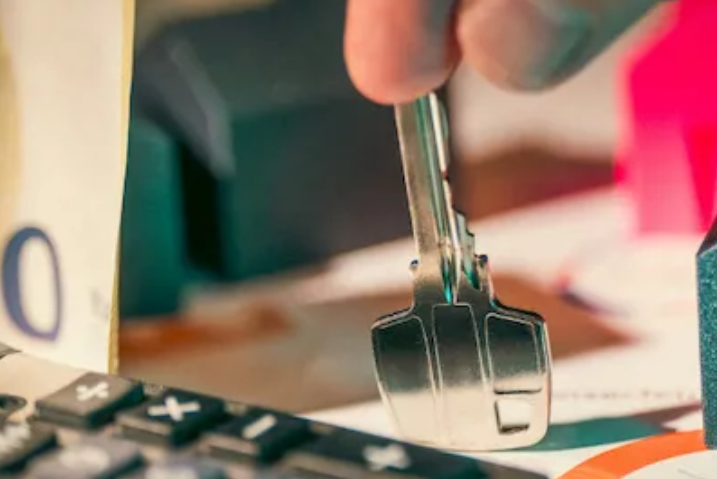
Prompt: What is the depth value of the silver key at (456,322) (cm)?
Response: 33.3 centimetres

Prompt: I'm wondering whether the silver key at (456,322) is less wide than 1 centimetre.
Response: no

